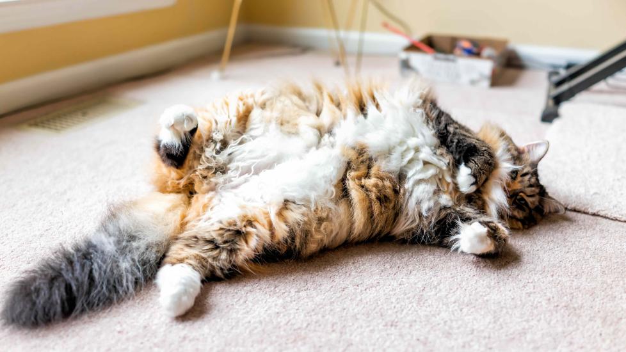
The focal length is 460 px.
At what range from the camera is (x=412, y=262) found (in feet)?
4.26

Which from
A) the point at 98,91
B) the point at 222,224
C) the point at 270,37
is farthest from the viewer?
the point at 270,37

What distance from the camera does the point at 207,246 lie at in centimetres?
119

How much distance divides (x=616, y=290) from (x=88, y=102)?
2489 mm

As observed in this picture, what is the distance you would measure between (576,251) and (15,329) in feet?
4.83

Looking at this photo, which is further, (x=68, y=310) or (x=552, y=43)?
(x=552, y=43)

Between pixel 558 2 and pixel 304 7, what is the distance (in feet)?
6.04

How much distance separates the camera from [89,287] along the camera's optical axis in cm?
105

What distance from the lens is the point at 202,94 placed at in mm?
2625

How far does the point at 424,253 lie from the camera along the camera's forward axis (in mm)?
1346

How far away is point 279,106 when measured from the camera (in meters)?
1.46

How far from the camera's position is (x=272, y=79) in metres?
2.91

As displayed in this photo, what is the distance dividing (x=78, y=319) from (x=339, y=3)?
3.11 metres

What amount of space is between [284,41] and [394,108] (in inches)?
106

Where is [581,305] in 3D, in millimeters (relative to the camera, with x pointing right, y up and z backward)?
(667, -322, -1138)

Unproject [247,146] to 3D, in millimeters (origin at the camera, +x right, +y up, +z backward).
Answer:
(-197, 87, -1373)

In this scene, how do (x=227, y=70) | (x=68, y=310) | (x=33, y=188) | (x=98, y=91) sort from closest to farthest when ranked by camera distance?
(x=68, y=310) → (x=33, y=188) → (x=98, y=91) → (x=227, y=70)

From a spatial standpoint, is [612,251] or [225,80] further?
[225,80]

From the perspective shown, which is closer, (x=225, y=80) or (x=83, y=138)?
(x=83, y=138)

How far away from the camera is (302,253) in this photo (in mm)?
1280

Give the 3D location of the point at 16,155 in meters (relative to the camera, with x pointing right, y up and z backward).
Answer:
(-1.22, 0.09, -1.88)

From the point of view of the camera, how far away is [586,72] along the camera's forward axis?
99.0 inches

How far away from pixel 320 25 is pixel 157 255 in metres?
2.96
